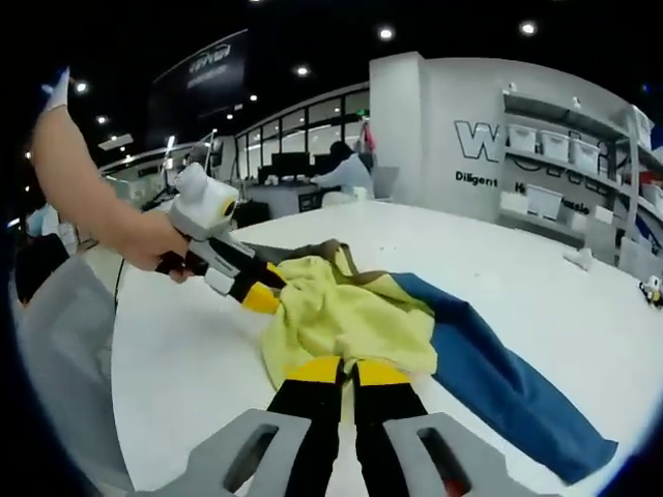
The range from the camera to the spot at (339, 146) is 6.8 feet.
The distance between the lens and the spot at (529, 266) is 1.4 feet.
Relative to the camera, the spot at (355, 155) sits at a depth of 6.9 feet.
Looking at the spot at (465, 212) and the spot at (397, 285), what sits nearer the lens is the spot at (397, 285).
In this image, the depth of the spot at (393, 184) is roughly 7.0 feet.
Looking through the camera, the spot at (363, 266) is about 1.4 feet away.
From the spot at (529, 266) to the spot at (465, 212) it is 7.2 feet.
